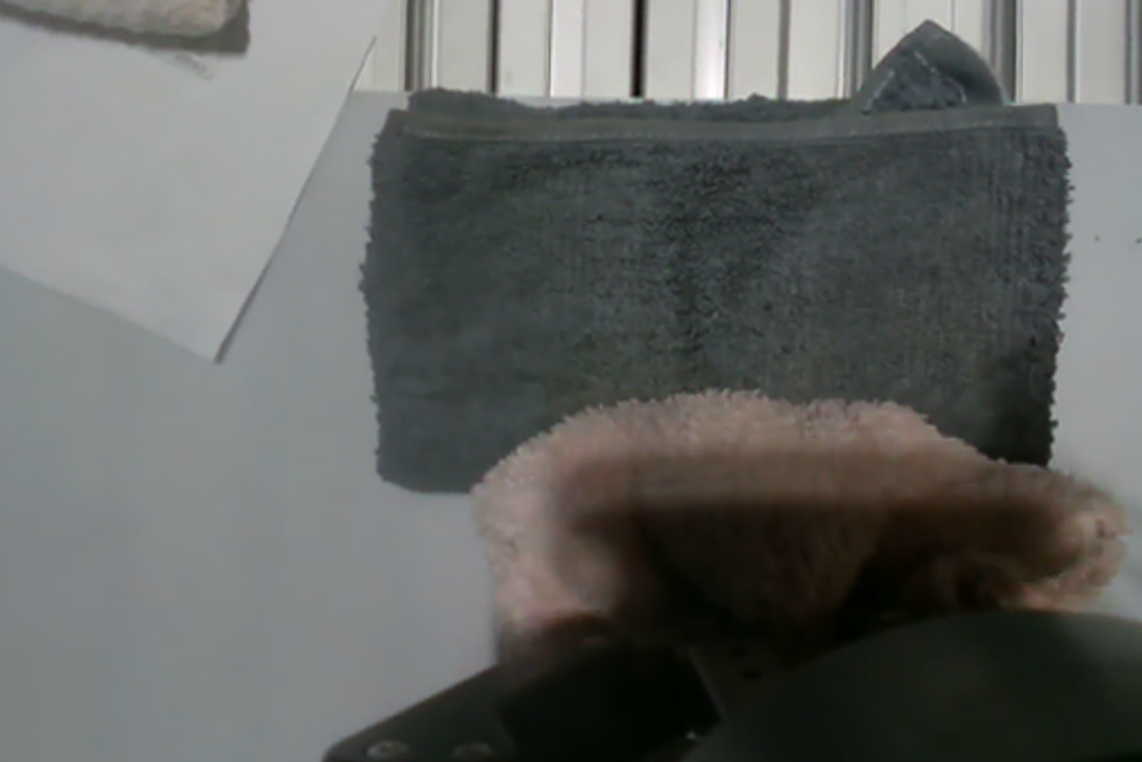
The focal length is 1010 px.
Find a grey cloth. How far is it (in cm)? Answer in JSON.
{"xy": [635, 250], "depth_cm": 26.7}
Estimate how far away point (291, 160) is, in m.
0.321
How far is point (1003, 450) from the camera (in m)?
0.278
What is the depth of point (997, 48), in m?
0.322
